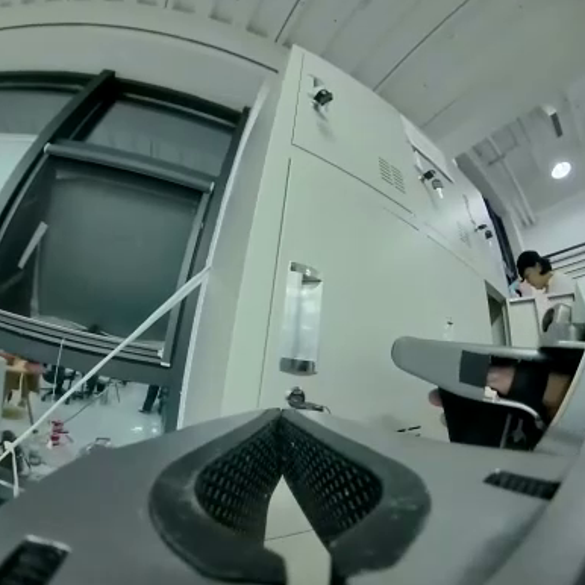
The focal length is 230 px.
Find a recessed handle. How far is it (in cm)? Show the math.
Pixel: (303, 320)
Edge pixels: (296, 373), (306, 267)
Size in pixels = √((306 - 296)² + (373 - 267)²) = 106 px
Real size ≈ 10.5 cm
Depth = focal length × real size / size in pixels = 230 × 10.5 / 106 = 22.8 cm
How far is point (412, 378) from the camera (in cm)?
27.4
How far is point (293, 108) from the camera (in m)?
0.30
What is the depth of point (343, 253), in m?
0.26
